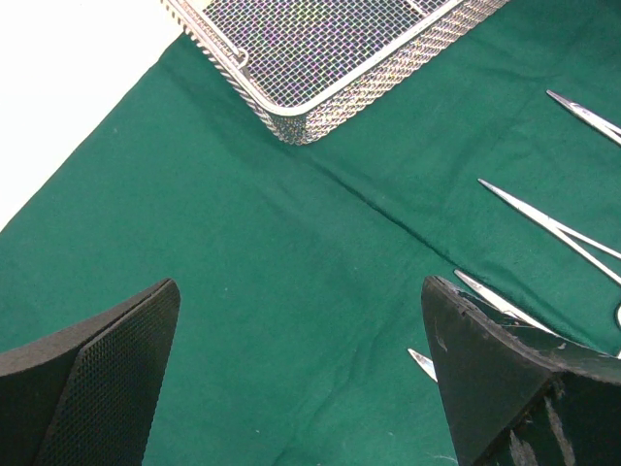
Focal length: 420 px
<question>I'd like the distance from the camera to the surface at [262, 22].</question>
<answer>389 mm.</answer>
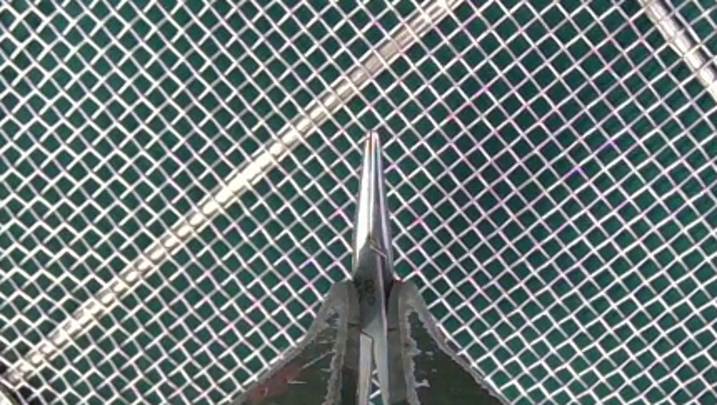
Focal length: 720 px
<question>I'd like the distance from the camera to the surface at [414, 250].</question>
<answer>191 mm.</answer>
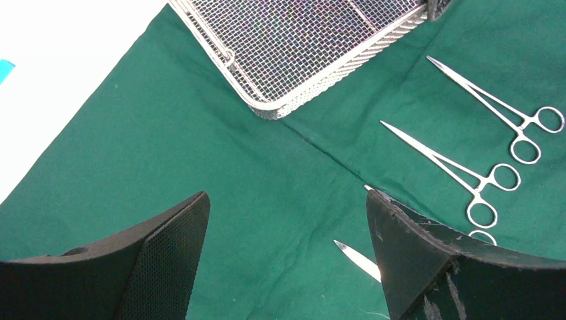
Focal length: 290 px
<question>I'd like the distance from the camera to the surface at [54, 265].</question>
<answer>50 mm.</answer>
